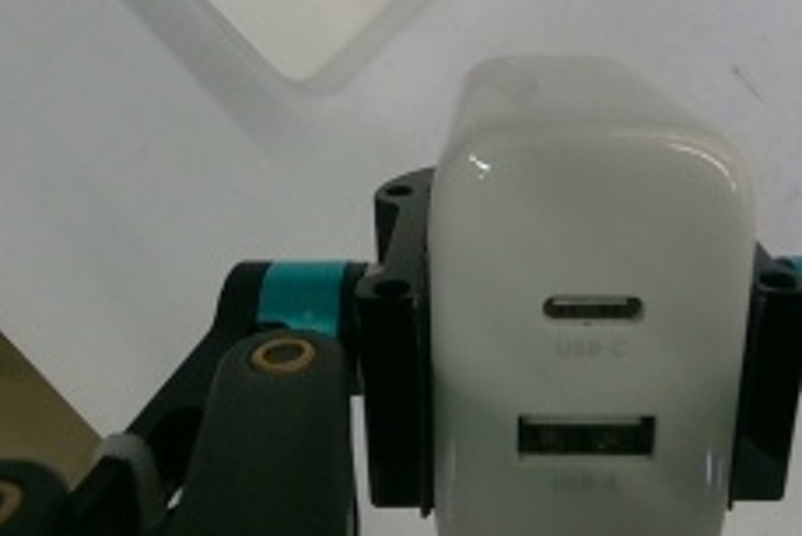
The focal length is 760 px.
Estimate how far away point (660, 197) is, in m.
0.07
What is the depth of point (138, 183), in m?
0.25
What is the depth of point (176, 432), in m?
0.07
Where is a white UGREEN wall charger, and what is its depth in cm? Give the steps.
Pixel: (593, 229)
Endpoints: (431, 321), (742, 337)
Size in pixels = √((742 − 431)² + (337 − 321)²) = 311 px
True size ≈ 3.1 cm
Depth = focal length × true size / size in pixels = 760 × 3.1 / 311 = 7.6 cm
